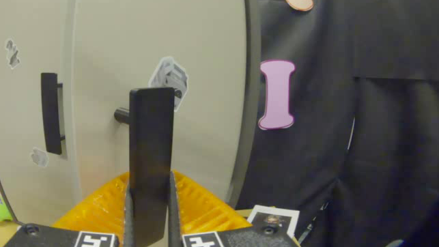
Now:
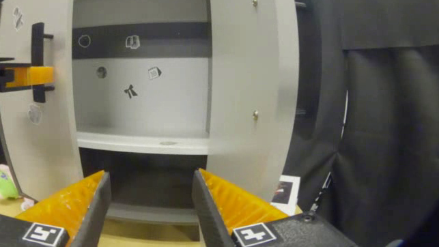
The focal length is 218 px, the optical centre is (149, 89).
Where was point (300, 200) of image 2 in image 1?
[296, 224]
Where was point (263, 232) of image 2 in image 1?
on the gripper
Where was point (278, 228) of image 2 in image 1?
on the gripper
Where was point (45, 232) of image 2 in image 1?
on the gripper
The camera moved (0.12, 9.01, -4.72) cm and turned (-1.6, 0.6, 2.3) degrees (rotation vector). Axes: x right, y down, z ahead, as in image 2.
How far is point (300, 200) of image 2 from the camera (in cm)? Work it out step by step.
Match in image 1: (296, 224)
Lens distortion: too large to triangulate
Depth by eye ≈ 90.3 cm
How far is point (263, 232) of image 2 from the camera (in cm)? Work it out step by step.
Match in image 1: it moves with the camera, so can't triangulate
Depth by eye ≈ 6.2 cm
